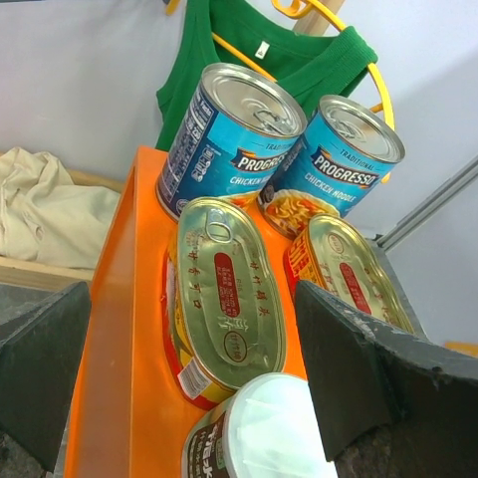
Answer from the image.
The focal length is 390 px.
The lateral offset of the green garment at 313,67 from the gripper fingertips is 12.3 cm right.
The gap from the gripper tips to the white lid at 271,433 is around 7.9 cm.
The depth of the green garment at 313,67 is 38.8 cm.
